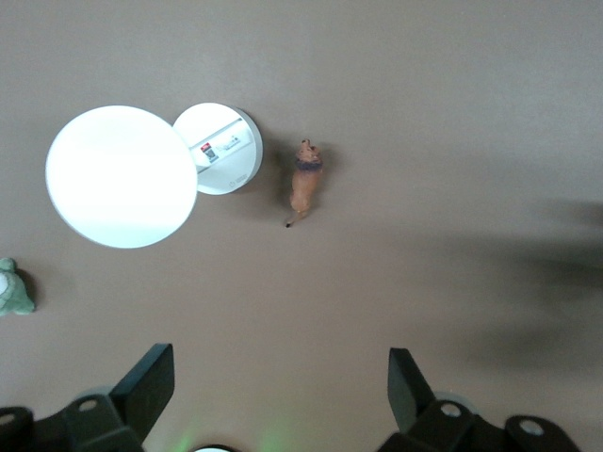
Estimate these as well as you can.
From the look of it, the lion statue is 442 millimeters from the camera.
The width across the lion statue works out to 31 millimeters.
